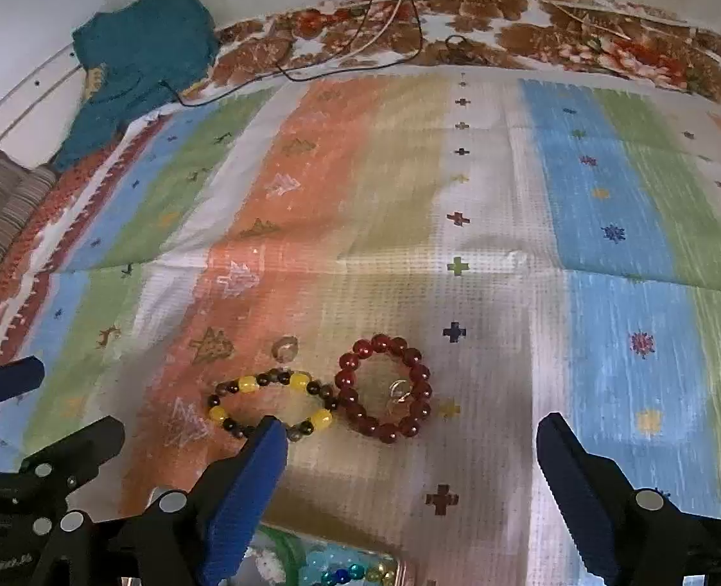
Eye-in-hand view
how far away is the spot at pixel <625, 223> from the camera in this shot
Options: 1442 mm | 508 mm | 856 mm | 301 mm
301 mm
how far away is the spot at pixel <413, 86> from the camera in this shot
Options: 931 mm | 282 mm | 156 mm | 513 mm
513 mm
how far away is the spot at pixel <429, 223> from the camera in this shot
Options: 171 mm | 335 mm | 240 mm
335 mm
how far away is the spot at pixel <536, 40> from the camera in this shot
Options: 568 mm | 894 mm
568 mm
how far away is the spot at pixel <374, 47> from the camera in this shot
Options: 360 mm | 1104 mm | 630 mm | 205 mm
630 mm
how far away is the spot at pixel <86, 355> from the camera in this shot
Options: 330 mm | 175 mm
330 mm
